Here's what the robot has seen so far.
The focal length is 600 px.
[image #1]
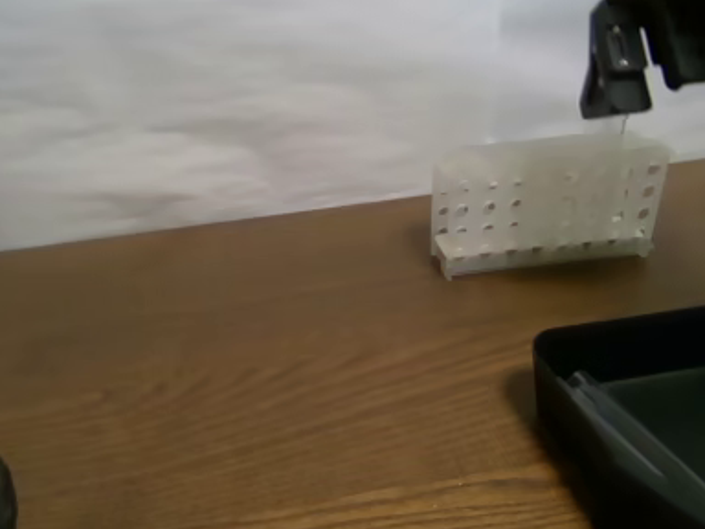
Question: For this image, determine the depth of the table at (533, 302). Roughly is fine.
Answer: 46cm

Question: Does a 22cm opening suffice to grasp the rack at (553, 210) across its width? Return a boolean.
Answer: True

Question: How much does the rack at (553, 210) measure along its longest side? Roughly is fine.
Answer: 19cm

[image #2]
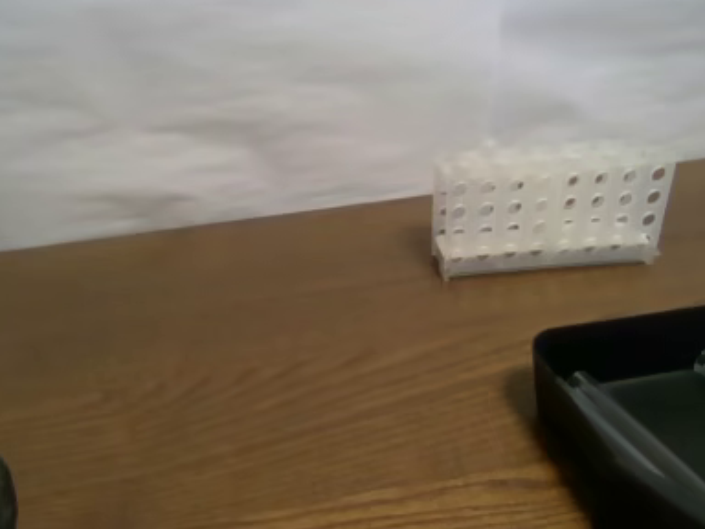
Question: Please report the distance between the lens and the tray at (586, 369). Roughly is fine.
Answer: 36cm

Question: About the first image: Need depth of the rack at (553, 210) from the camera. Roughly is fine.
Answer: 47cm

